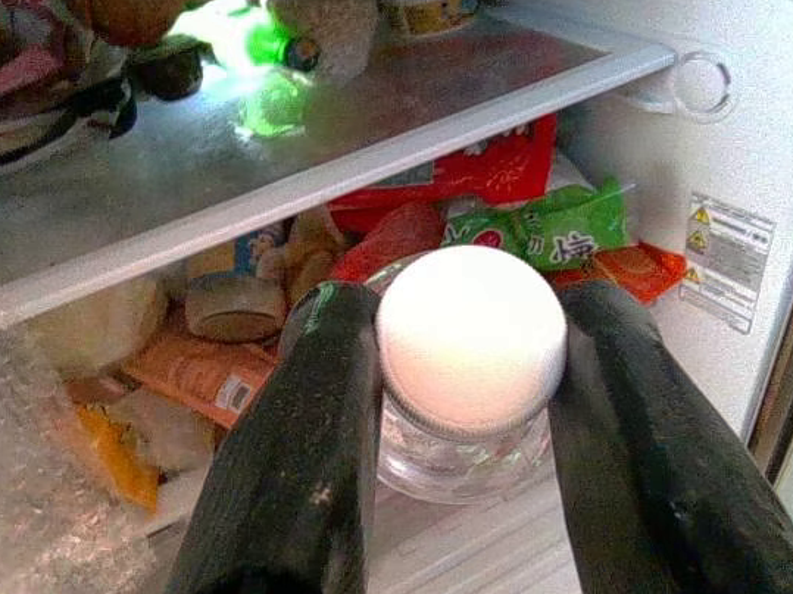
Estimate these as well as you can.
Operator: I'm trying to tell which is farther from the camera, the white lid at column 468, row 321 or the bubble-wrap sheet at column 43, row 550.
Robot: bubble-wrap sheet
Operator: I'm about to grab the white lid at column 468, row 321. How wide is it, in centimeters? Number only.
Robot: 3
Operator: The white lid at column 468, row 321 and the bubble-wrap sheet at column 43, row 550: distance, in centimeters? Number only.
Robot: 30
